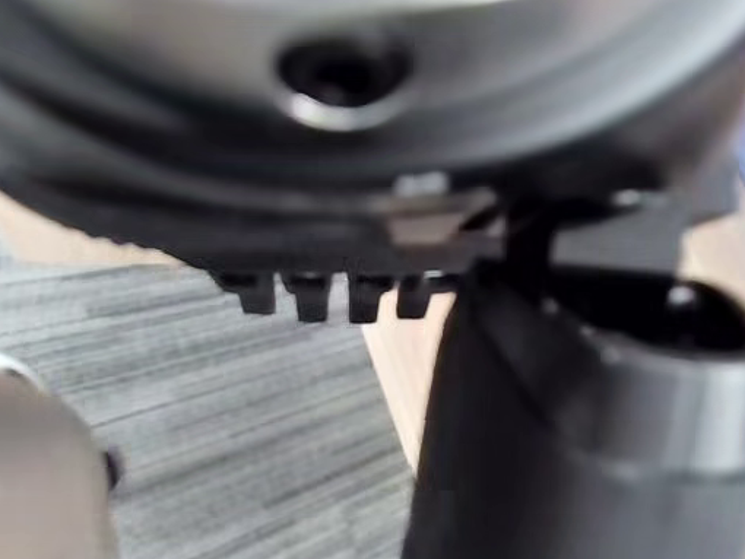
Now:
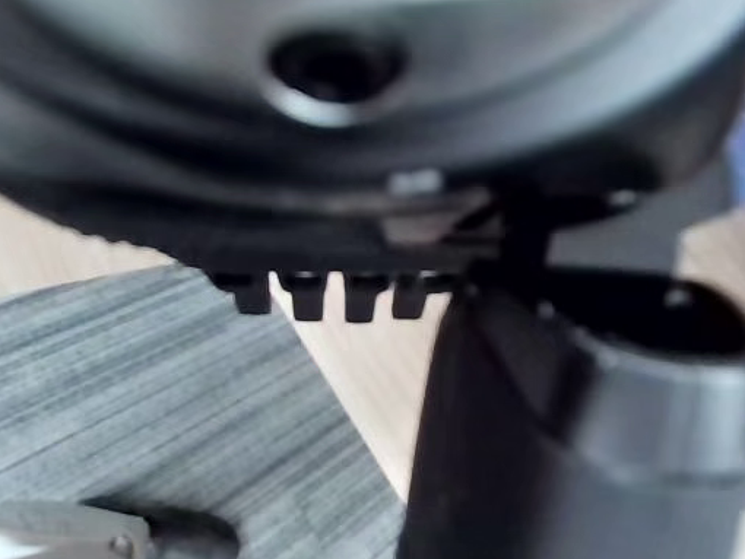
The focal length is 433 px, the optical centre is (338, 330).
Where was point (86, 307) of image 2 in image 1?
[198, 287]
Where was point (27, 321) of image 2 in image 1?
[144, 289]
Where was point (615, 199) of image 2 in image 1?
on the gripper
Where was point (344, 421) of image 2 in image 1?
[398, 448]
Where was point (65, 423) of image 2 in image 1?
[161, 393]
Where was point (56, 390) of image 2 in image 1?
[158, 360]
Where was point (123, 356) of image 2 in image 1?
[221, 342]
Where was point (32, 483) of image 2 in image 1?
[124, 442]
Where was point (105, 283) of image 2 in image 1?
hidden
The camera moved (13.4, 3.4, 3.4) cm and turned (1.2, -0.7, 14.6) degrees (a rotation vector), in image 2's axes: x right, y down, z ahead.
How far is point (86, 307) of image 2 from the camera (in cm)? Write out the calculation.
In image 1: (198, 287)
Lens distortion: small
With the camera's turn undone = (198, 287) rotated by (-1.2, 0.7, -14.6) degrees = (199, 332)
Shift in x = 199 − 86 = 113 px
Pixels from centre = 199 − 338 = -139 px
Depth = (focal length × move right − pixels from centre × move ahead) / shift = (433 × 13.4 − (-139) × 3.4) / 113 = (5802.2 − (-472.6)) / 113 = 6274.8 / 113 = 55.5 cm
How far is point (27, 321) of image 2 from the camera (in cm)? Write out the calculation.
In image 1: (144, 289)
Lens distortion: small
With the camera's turn undone = (144, 289) rotated by (-1.2, 0.7, -14.6) degrees = (147, 347)
Shift in x = 147 − 27 = 120 px
Pixels from centre = 147 − 338 = -191 px
Depth = (focal length × move right − pixels from centre × move ahead) / shift = (433 × 13.4 − (-191) × 3.4) / 120 = (5802.2 − (-649.4)) / 120 = 6451.6 / 120 = 53.8 cm
